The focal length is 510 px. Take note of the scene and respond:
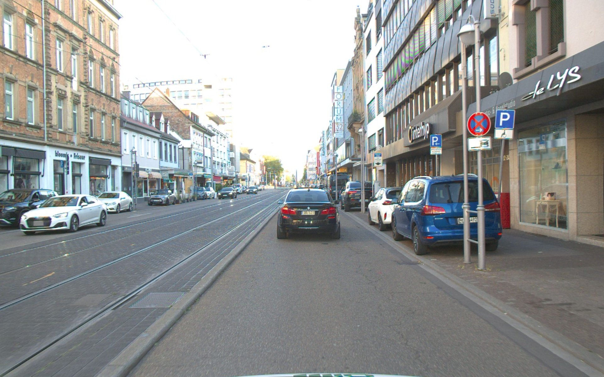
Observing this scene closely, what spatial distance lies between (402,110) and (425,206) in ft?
77.6

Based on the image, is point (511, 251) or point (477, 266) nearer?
point (477, 266)

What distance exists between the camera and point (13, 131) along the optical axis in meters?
29.0

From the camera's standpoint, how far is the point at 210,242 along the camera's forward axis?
13686 millimetres

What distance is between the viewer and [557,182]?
14.5 m

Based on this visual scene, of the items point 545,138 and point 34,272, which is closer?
point 34,272

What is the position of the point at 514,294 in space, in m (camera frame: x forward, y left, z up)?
(7.12, -2.91, -1.46)

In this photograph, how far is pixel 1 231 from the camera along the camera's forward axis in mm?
21068

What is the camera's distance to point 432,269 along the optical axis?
383 inches

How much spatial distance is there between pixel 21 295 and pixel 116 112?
40787 millimetres

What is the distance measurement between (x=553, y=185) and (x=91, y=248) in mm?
12885

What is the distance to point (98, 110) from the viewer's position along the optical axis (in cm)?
4097

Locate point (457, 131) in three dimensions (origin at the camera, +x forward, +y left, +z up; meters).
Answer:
(17.25, -5.10, 1.74)

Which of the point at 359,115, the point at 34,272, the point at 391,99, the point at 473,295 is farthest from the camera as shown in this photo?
the point at 359,115

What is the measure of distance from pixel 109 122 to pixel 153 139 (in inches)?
510

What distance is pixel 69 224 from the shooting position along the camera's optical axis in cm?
1897

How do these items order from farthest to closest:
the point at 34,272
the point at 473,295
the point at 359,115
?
the point at 359,115 > the point at 34,272 > the point at 473,295

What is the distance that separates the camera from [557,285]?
761 centimetres

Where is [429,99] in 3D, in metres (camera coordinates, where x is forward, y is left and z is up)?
(27.25, -6.60, 4.39)

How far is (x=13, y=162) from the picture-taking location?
28.8 metres

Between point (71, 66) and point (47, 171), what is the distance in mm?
7996

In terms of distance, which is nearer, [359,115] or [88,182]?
[88,182]

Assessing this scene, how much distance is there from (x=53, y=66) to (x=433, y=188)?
30.4m
